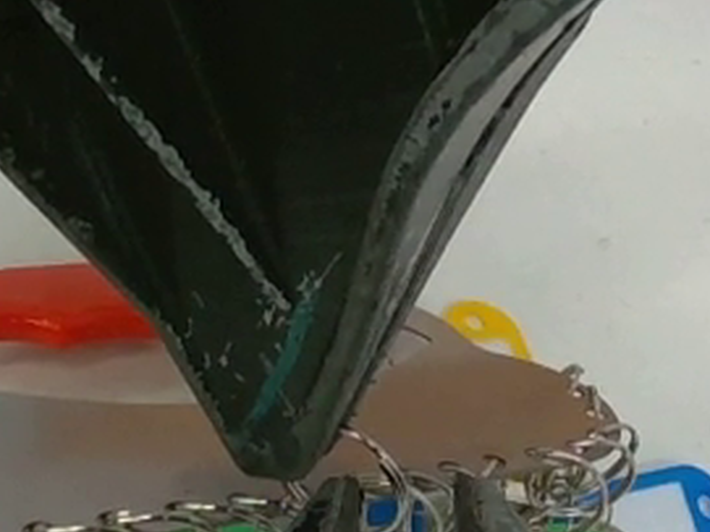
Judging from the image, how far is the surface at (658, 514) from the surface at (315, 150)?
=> Going straight from the surface at (658, 514) to the surface at (315, 150) covers 6.4 inches.
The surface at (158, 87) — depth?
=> The camera depth at the surface at (158, 87) is 4.4 inches.
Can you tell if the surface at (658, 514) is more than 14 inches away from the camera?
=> nope
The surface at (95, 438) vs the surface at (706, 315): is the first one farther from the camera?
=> nope
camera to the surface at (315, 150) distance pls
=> The surface at (315, 150) has a depth from the camera of 4.3 inches.
